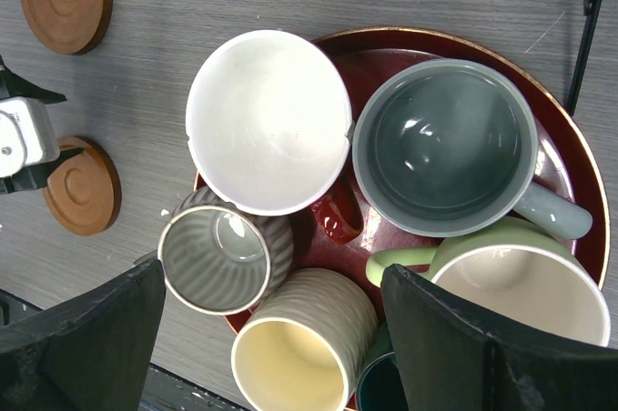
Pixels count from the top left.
Where's the red tray located at (371, 52) relative to the claw, left or right?
=> Right
How far does the green-handled cup located at (505, 267) sit from the gripper fingertips? No need to be exact.
=> Approximately 8 inches
Measured only along the gripper's pointing direction, how far away from the fingertips is the red tray located at (371, 52)? No need to be exact.
=> Approximately 7 inches
